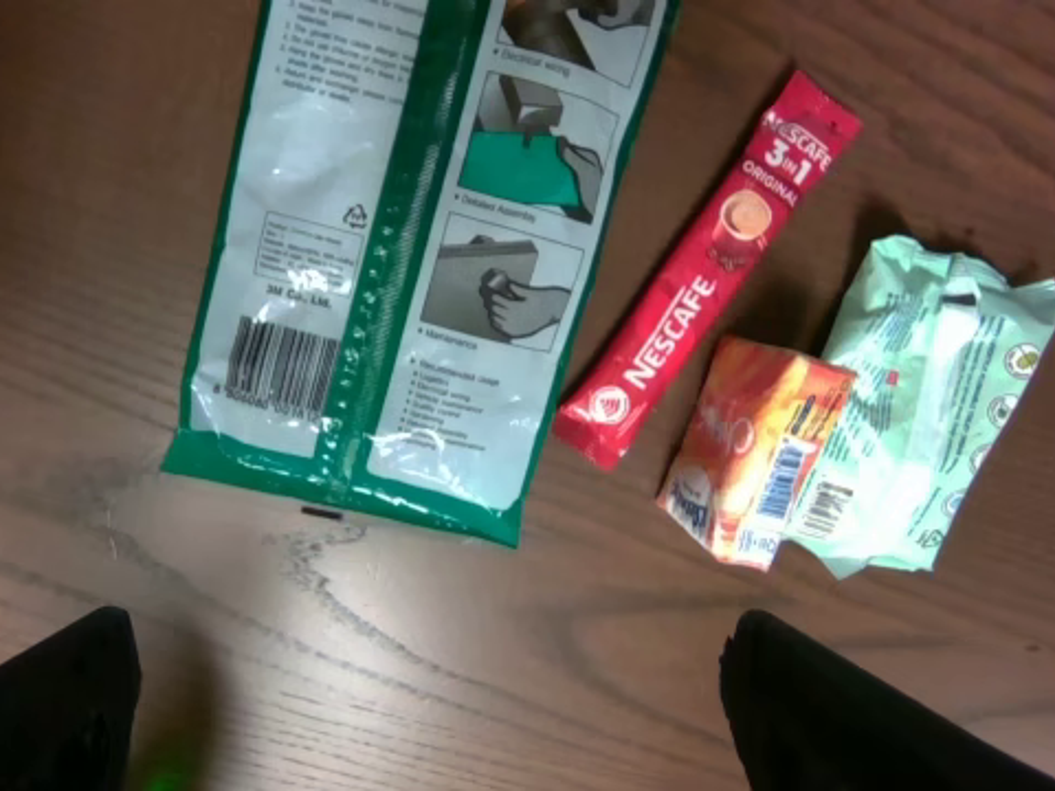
If the robot grabbed at the view's centre and missed the orange packet at 774,396, on which side of the orange packet at 774,396 did that attempt land, right or left?
left
Suppose a robot must pull the orange packet at 774,396, not push it, so it lines up with the image centre. Which side of the orange packet at 774,396 should the gripper hold, right or left?
left
